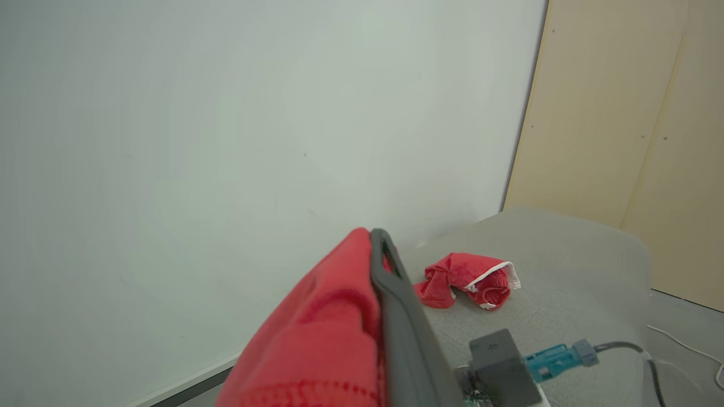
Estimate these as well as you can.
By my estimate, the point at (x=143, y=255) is 52.9 cm from the camera.
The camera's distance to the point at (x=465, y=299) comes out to 57.1 cm.
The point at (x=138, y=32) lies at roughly 43.5 cm from the camera.
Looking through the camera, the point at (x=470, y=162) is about 131.3 cm away.
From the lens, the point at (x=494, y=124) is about 138.5 cm away.
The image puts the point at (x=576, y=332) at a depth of 48.4 cm.
